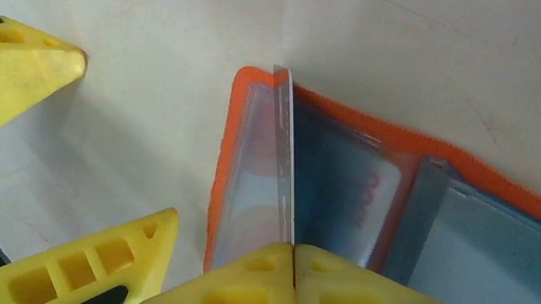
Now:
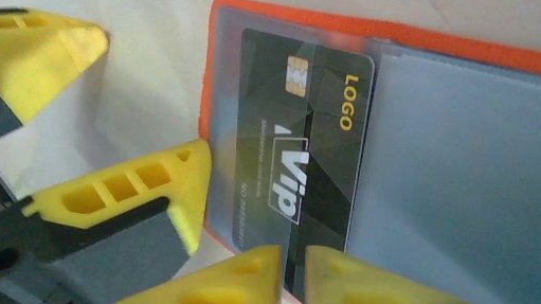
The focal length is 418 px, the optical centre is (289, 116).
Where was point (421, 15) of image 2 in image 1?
[471, 130]
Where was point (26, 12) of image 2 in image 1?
[1, 22]
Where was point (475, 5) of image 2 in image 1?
[528, 135]
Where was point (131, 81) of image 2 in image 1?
[117, 107]
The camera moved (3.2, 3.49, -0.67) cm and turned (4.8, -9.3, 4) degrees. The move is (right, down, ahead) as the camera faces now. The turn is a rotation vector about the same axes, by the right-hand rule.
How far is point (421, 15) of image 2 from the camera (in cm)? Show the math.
In image 1: (471, 130)
Lens distortion: small
With the camera's turn undone = (471, 130) rotated by (-4.8, 9.3, -4) degrees = (562, 152)
Shift in x = 562 − 421 = 141 px
Pixels from centre = 562 − 289 = 273 px
Depth = (focal length × move right − pixels from centre × move ahead) / shift = (418 × 3.2 − 273 × (-0.67)) / 141 = (1337.6 − (-182.91)) / 141 = 1520.51 / 141 = 10.8 cm
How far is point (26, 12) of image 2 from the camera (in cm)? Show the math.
In image 1: (1, 22)
Lens distortion: small
With the camera's turn undone = (1, 22) rotated by (-4.8, 9.3, -4) degrees = (91, 81)
Shift in y = 81 − 12 = 69 px
Pixels from centre = 81 − 116 = -35 px
Depth = (focal length × move down − pixels from centre × move ahead) / shift = (418 × 3.49 − (-35) × (-0.67)) / 69 = (1458.82 − 23.45) / 69 = 1435.37 / 69 = 20.8 cm
